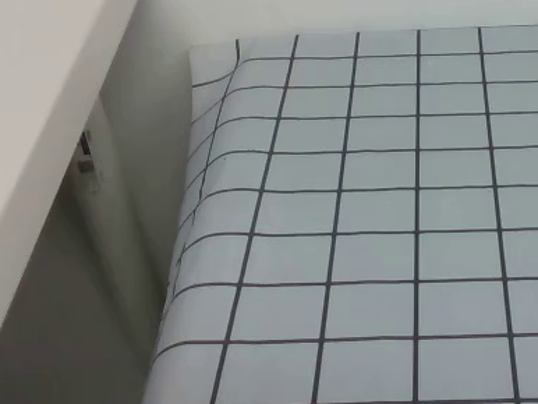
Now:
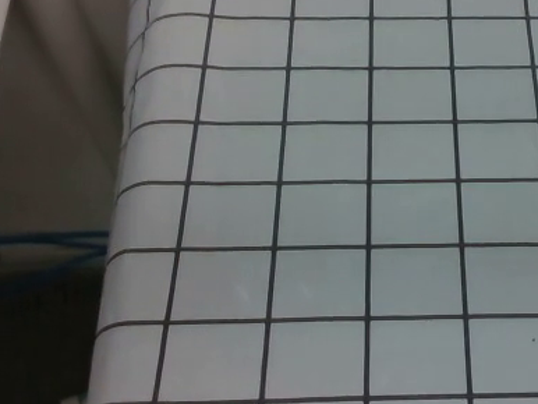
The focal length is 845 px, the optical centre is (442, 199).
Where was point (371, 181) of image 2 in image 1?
[418, 337]
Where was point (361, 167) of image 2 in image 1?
[407, 324]
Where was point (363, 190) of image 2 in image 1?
[409, 345]
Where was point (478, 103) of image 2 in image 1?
[528, 262]
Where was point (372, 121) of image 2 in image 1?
[419, 280]
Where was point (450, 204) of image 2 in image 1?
[503, 358]
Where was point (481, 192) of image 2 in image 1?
[536, 347]
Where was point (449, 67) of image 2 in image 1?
[496, 229]
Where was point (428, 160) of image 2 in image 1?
[478, 316]
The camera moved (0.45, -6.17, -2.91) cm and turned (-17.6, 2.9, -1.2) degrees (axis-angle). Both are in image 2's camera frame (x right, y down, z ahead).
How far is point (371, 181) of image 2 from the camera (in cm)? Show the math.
Match in image 1: (418, 337)
Lens distortion: small
Without the rotation = (418, 337) rotated by (17.6, -2.9, 1.2) degrees = (375, 74)
Parallax in y = 74 − 181 = -107 px
Pixels from centre = 74 − 199 = -125 px
Depth = (focal length × move down − pixels from centre × move ahead) ÷ parallax = (845 × (-6.17) − (-125) × (-2.91)) ÷ (-107) = (-5213.65 − 363.75) ÷ (-107) = -5577.4 ÷ (-107) = 52.1 cm
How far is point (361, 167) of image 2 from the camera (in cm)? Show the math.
Match in image 1: (407, 324)
Lens distortion: small
Without the rotation = (407, 324) rotated by (17.6, -2.9, 1.2) degrees = (364, 61)
Parallax in y = 61 − 167 = -106 px
Pixels from centre = 61 − 199 = -138 px
Depth = (focal length × move down − pixels from centre × move ahead) ÷ parallax = (845 × (-6.17) − (-138) × (-2.91)) ÷ (-106) = (-5213.65 − 401.58) ÷ (-106) = -5615.23 ÷ (-106) = 53.0 cm
